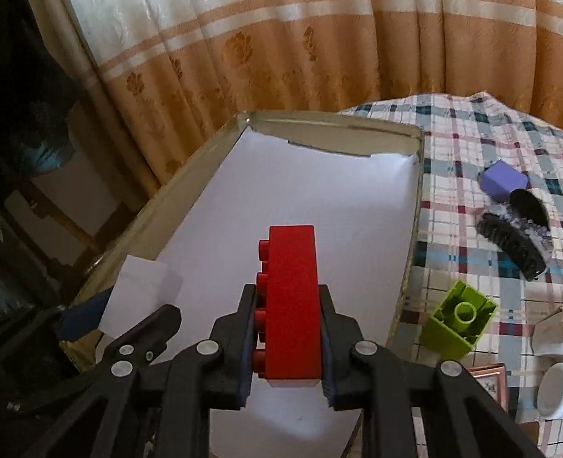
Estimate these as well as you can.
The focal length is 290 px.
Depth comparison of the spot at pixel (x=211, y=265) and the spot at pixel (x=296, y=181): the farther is the spot at pixel (x=296, y=181).
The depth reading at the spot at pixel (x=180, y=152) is 923 millimeters.
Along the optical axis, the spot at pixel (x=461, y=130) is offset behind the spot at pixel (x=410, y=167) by 36 millimeters.
